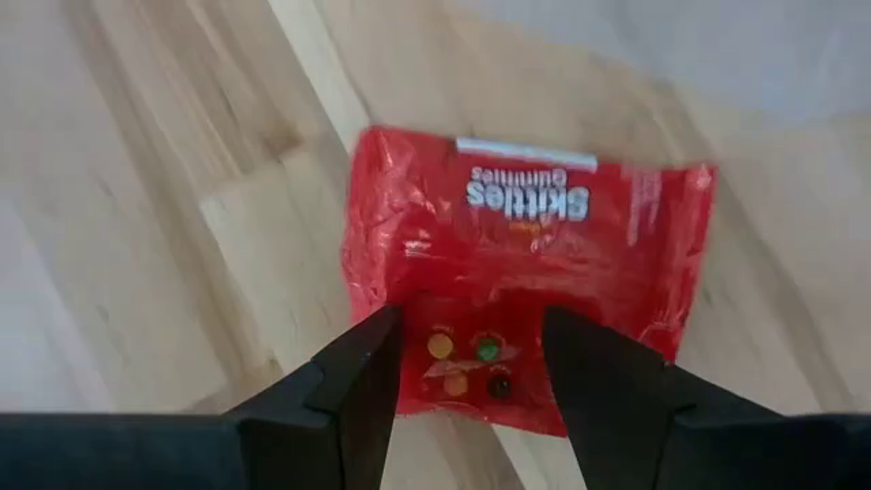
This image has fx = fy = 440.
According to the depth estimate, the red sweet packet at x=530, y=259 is 0.11m from the camera.
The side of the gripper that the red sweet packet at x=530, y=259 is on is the right.
